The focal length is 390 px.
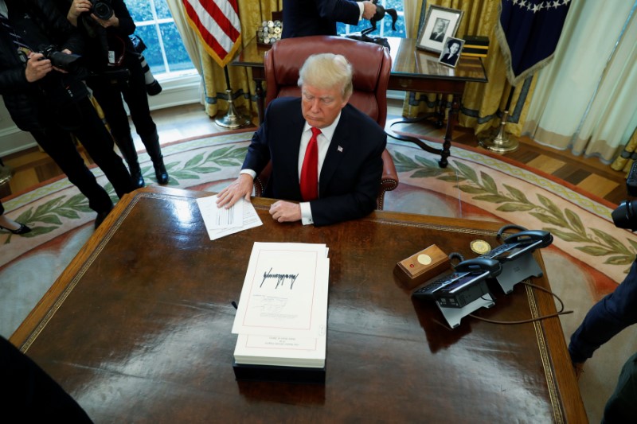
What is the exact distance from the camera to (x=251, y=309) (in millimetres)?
1110

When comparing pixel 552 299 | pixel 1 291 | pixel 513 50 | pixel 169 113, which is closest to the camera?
pixel 552 299

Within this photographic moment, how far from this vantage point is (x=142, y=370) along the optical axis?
103cm

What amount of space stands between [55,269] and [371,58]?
6.99 ft

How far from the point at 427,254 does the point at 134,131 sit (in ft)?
10.4

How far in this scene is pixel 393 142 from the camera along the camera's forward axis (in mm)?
3424

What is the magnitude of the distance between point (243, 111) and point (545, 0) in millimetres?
2638

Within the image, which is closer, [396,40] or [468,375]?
[468,375]

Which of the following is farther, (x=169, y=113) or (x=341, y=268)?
(x=169, y=113)

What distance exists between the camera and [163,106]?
398cm

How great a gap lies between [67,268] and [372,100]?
1569 millimetres

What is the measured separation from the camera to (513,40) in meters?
2.93

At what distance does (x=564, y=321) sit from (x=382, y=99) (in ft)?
4.86

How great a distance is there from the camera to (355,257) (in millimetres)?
1344

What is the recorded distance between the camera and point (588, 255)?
236 centimetres

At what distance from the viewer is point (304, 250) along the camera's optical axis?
131cm

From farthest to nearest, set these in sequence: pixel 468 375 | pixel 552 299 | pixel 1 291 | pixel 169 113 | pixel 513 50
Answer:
pixel 169 113 → pixel 513 50 → pixel 1 291 → pixel 552 299 → pixel 468 375

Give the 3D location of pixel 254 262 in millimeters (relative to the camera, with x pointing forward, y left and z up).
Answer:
(1271, 207, -162)

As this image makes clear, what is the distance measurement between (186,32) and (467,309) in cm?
340

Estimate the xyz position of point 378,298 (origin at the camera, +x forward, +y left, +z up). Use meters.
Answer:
(1.21, -0.18, -0.27)

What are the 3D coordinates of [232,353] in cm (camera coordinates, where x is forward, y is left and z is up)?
(107, 23, -39)

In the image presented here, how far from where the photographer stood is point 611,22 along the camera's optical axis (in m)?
2.78

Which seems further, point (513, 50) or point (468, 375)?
point (513, 50)
